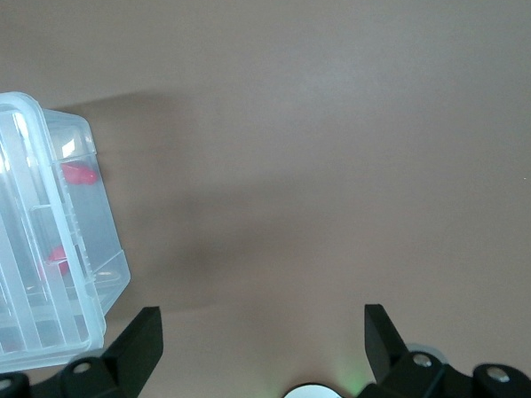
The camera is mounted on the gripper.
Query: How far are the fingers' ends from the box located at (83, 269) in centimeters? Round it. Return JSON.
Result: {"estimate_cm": 42}
